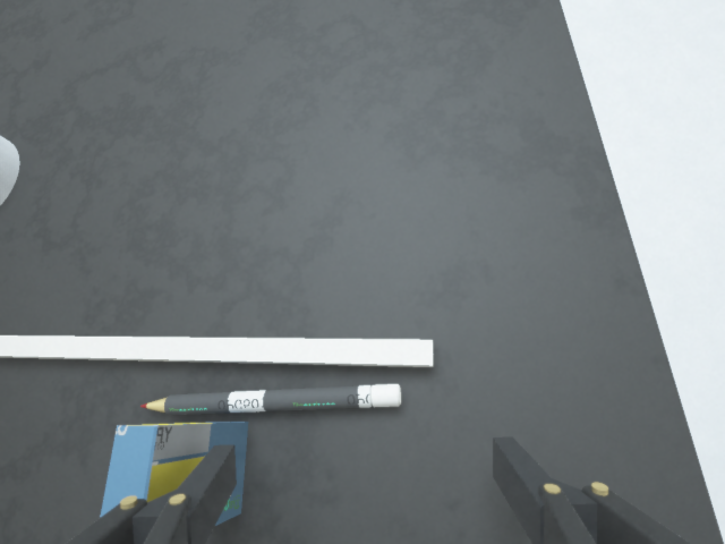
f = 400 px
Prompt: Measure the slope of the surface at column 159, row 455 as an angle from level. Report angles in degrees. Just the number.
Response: 89

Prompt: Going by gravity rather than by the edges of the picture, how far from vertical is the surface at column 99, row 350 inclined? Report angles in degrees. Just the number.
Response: 90

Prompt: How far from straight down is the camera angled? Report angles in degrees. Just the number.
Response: 22

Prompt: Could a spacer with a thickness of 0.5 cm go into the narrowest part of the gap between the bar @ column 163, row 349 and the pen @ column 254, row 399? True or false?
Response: True.

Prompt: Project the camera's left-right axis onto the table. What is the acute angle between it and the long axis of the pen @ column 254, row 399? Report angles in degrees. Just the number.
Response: 2

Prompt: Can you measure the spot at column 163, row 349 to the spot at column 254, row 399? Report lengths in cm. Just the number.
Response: 6.6

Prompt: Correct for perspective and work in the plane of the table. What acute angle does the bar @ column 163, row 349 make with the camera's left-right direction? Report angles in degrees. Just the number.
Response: 2

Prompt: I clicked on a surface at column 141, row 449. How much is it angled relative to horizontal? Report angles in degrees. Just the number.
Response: 0

